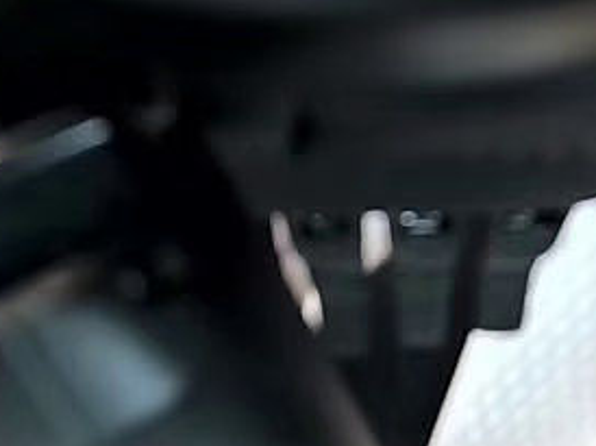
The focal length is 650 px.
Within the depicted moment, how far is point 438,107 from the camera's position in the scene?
0.205 ft

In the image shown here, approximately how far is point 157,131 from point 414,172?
28mm

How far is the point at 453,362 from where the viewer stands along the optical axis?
0.389 feet

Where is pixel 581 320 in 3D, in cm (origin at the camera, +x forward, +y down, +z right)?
(31.9, 4.9, 14.6)

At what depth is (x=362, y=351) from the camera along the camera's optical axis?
12.1 cm

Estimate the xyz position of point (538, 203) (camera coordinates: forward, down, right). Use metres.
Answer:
(0.080, -0.003, 0.030)

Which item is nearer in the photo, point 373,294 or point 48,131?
point 48,131

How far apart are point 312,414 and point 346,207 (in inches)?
1.01

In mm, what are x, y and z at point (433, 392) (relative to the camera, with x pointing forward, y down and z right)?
(122, 33, 26)

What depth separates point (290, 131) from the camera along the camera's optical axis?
0.221 ft

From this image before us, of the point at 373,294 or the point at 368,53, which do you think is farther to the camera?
the point at 373,294

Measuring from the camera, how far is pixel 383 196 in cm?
7.8

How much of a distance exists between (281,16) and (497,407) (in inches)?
12.74

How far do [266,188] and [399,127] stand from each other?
0.02m

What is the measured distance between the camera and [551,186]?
76mm

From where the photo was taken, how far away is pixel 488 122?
0.210ft

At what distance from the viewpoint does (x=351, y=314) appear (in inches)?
4.80

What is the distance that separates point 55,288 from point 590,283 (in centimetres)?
30.0

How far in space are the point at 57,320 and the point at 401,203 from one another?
0.133ft

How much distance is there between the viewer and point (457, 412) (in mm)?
331

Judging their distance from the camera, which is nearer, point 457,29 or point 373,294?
point 457,29
